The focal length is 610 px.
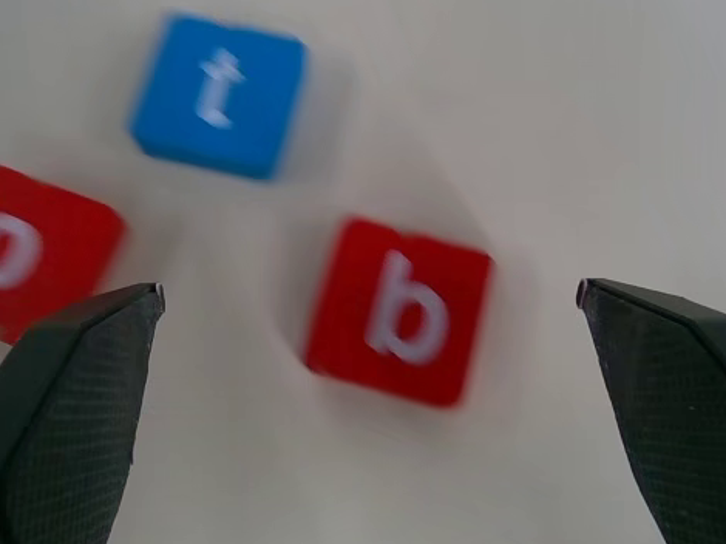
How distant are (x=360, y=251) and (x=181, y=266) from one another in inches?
1.58

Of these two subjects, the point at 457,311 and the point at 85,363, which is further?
the point at 457,311

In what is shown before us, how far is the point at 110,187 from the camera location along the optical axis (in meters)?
0.136

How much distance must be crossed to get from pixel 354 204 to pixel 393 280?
0.025m

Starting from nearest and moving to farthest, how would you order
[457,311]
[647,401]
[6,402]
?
[6,402] → [647,401] → [457,311]

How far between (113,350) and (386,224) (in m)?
0.072

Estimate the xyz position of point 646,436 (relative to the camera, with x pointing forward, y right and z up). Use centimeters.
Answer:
(8.6, 3.9, -2.3)

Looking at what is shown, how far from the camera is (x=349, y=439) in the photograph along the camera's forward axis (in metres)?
0.125

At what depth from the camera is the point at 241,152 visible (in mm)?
130

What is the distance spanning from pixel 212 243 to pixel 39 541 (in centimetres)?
8.1

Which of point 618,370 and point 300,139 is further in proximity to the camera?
point 300,139

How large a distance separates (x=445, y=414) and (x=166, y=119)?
87mm

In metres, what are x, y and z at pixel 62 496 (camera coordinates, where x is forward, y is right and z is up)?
(0.067, -0.034, -0.025)

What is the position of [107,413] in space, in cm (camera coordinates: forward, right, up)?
(8.0, -3.4, -1.9)

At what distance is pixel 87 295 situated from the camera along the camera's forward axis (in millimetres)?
117

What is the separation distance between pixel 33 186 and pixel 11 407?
76 mm

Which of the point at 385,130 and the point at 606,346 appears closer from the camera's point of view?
the point at 606,346

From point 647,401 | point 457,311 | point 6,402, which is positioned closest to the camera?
point 6,402

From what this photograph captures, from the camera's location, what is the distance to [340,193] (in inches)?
5.55

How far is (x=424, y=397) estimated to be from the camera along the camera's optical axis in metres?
0.118

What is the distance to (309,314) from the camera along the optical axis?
0.132 m

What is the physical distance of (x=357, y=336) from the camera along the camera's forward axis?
0.396 feet

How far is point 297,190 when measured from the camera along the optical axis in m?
0.141
